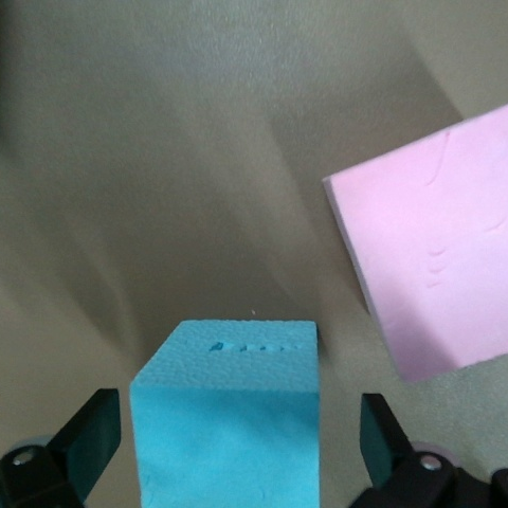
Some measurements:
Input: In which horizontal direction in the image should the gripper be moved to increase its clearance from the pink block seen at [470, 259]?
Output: left
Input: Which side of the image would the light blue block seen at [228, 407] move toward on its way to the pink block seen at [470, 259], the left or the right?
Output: right
